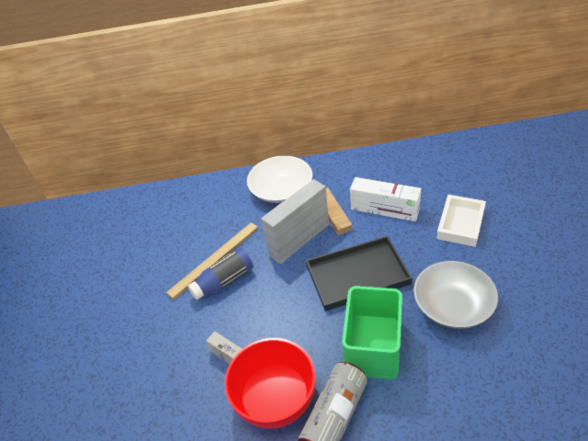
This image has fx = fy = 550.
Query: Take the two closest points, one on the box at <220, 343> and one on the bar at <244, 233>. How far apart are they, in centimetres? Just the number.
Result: 13
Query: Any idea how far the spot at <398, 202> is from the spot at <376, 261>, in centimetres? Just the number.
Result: 13
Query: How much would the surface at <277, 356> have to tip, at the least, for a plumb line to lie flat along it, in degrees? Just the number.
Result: 22
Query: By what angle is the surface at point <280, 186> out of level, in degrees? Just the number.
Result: 0
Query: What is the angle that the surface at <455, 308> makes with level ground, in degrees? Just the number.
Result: 0
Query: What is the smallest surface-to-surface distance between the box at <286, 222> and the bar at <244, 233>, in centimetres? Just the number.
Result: 7
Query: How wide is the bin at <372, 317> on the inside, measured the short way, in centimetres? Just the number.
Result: 7
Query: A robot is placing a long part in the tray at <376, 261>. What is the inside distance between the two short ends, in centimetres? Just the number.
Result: 15
